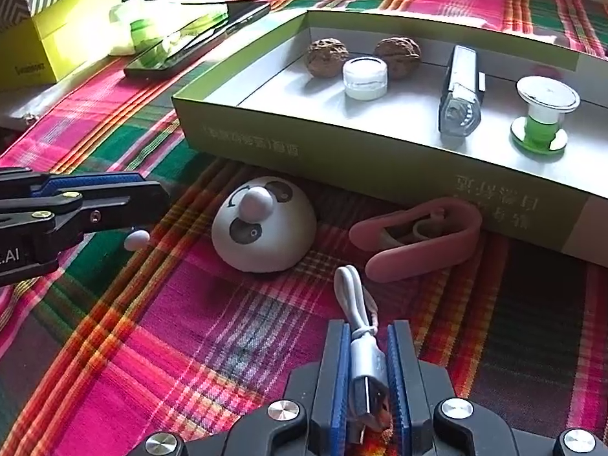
With a barrier placed midway between the green-and-white spool and the white dome gadget, which side of it in the image, left or right, would the arm reach to grab the white dome gadget? left
If the pink clip tows the green-and-white spool behind it, which way is the pair heading in the image, left or right? left
Starting from the middle of the photo, should the arm slide right or left to avoid the pink clip? left
